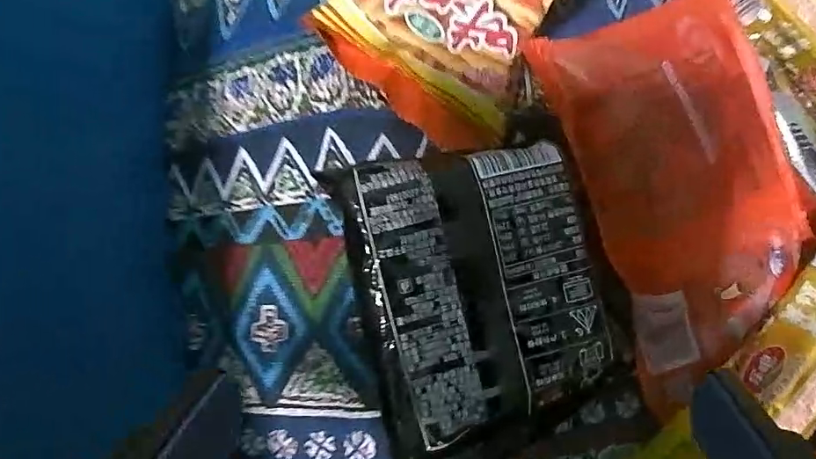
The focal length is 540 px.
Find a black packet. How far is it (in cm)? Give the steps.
Pixel: (477, 279)
Edges: (365, 333), (605, 269)
Apparent span = √((605 - 365)² + (333 - 269)²) = 248 px
True span ≈ 7.6 cm
Depth = focal length × true span / apparent span = 540 × 7.6 / 248 = 16.5 cm
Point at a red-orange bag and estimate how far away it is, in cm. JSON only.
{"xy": [664, 104], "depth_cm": 16.7}
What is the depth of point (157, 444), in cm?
7.3
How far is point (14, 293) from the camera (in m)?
0.092
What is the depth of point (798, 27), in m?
0.188
